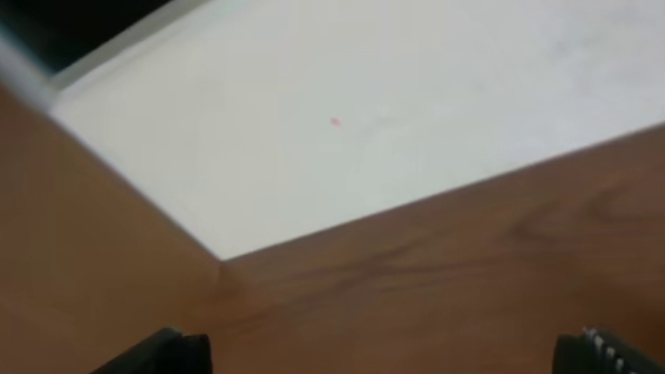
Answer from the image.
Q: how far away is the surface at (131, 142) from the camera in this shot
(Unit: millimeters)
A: 755mm.
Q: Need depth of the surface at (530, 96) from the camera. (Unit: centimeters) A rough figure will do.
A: 58cm from the camera.
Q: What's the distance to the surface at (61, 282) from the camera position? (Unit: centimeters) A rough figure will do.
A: Roughly 69cm from the viewpoint.
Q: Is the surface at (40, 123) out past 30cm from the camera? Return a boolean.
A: true
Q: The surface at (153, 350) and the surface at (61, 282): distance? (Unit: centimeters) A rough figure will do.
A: Approximately 68cm.
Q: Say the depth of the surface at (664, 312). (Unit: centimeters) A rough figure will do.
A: Roughly 43cm from the viewpoint.
